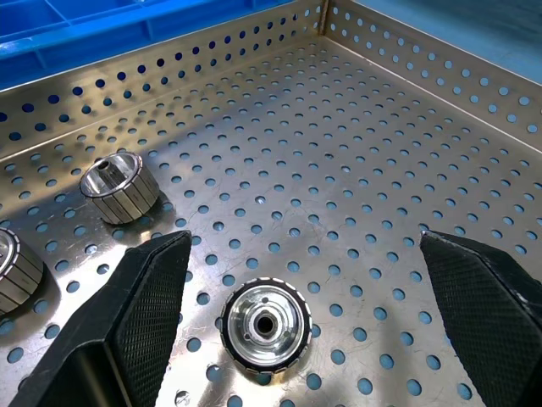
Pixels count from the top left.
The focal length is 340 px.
depth reading for the roller at (264, 324) (metres): 0.13
pixel (65, 91) z-depth (metres): 0.22
pixel (387, 241) distance from viewpoint (metres): 0.19
pixel (450, 158) camera distance (metres): 0.23
depth of pixel (127, 118) (metres): 0.25
